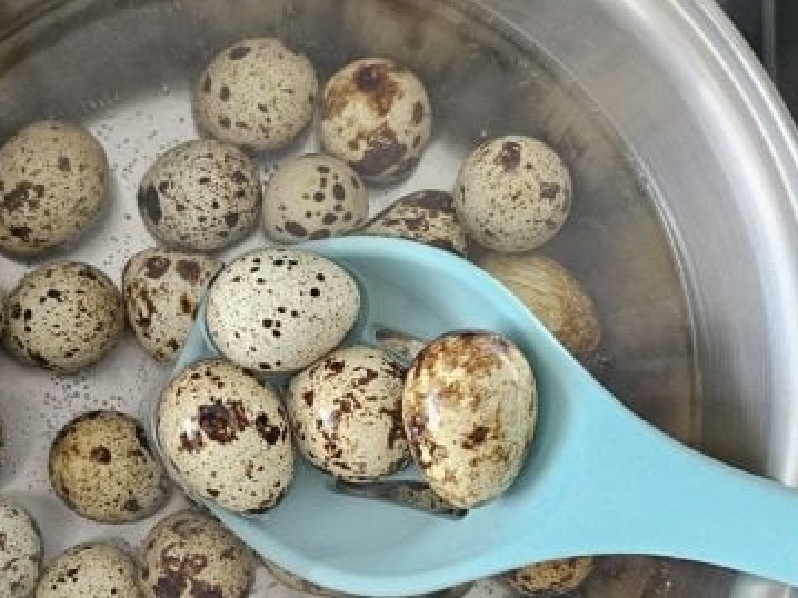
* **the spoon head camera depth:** 14.0 in.
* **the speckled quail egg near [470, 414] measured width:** 0.9 in.
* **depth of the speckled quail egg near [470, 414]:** 12.4 in.
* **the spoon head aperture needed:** 2.6 in.
